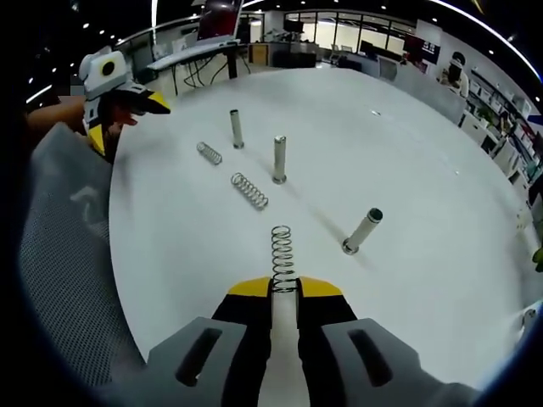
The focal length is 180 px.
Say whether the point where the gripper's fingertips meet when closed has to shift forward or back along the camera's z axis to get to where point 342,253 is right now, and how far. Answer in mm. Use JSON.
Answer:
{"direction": "forward", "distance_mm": 28}

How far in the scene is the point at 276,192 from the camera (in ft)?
0.649

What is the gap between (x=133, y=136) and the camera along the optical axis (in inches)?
12.19

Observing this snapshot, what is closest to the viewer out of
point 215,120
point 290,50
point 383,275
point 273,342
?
point 273,342

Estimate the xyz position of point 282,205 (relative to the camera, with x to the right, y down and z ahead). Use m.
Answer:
(0.005, 0.005, 0.188)

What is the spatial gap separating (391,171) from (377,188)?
0.054 metres

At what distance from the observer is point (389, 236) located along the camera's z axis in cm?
16.3

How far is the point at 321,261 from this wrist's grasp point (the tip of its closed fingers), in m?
0.043

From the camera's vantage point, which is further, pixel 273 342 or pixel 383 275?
pixel 383 275

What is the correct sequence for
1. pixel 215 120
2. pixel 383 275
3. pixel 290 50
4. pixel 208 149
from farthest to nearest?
pixel 290 50 → pixel 215 120 → pixel 208 149 → pixel 383 275

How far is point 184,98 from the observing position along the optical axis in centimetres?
43.0

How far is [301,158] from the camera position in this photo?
237 mm

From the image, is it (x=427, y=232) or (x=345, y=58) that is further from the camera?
(x=345, y=58)

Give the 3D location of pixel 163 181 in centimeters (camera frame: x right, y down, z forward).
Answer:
(-15.7, -2.5, 21.0)

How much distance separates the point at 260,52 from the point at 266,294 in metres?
5.623

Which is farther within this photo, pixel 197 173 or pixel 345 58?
pixel 345 58

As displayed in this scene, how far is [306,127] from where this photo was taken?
0.292 meters

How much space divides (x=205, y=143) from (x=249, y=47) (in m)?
5.702

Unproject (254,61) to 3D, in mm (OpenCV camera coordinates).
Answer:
(-682, -4051, 4075)

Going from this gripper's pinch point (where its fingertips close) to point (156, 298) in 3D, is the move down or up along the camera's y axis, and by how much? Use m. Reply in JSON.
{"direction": "down", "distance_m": 0.029}

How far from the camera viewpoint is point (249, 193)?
0.631 feet

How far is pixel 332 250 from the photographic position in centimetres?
15.6

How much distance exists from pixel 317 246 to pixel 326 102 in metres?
0.369

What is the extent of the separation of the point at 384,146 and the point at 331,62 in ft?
17.849

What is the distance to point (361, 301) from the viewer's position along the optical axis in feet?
0.409

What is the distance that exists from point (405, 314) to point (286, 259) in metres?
0.130

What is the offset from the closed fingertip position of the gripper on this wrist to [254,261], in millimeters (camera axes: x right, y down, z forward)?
(-24, -9, 24)
